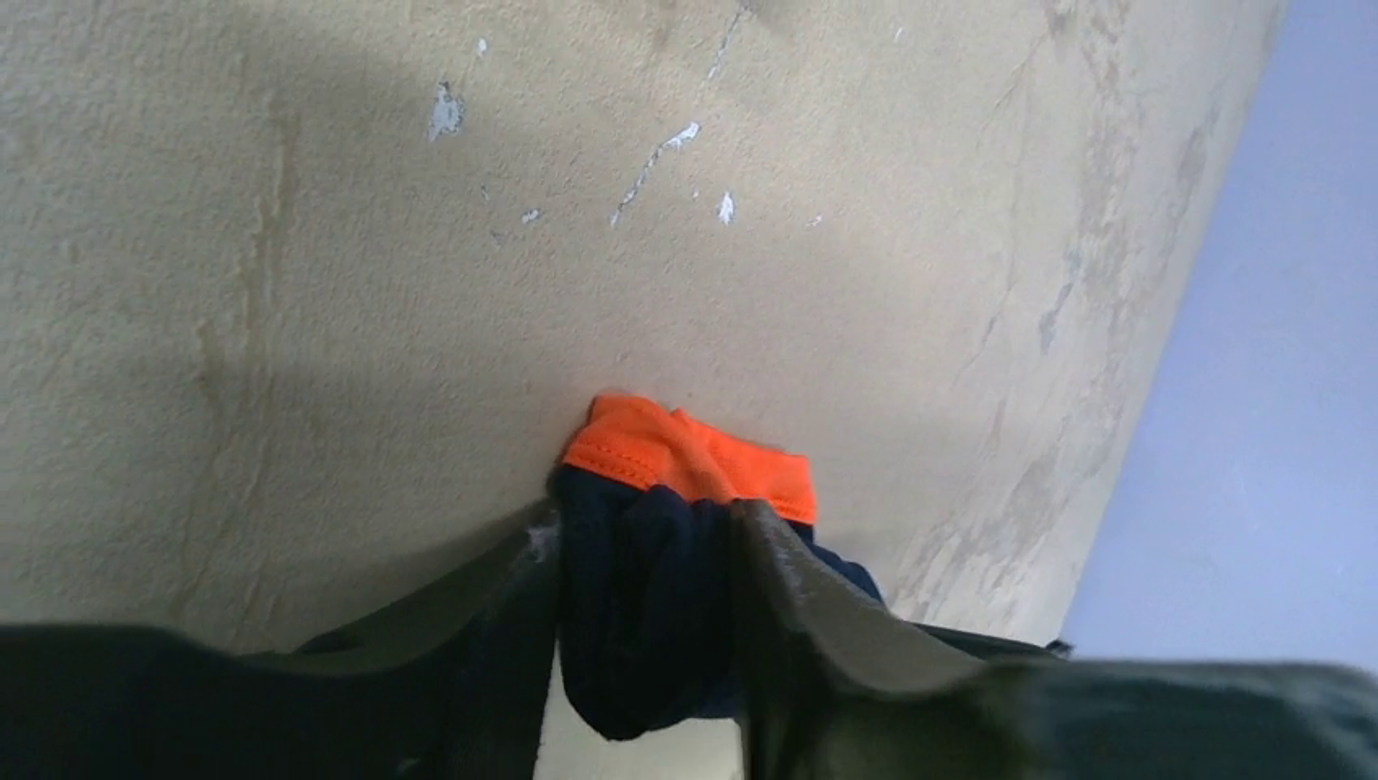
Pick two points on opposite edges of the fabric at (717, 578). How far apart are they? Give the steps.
Physical span ~ 6.6 cm
Edges: (709, 428), (725, 715)
Apparent span = sqrt((725 - 709)**2 + (715 - 428)**2) = 287 px
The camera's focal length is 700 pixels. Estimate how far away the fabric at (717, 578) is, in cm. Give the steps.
Distance from the camera = focal length * physical span / apparent span = 700 * 6.6 / 287 = 16.1 cm
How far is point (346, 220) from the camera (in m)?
0.105
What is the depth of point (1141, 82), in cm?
36.3
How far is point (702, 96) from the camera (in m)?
0.149
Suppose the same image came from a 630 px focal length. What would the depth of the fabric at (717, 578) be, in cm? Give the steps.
Distance from the camera = focal length * physical span / apparent span = 630 * 6.6 / 287 = 14.5 cm
